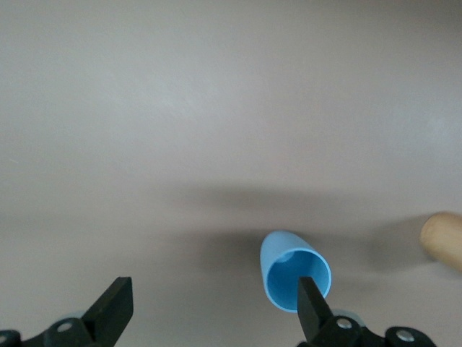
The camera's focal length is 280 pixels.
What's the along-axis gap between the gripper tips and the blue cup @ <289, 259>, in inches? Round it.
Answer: About 7 inches
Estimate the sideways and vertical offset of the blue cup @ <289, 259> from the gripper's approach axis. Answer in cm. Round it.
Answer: Right: 8 centimeters; down: 6 centimeters
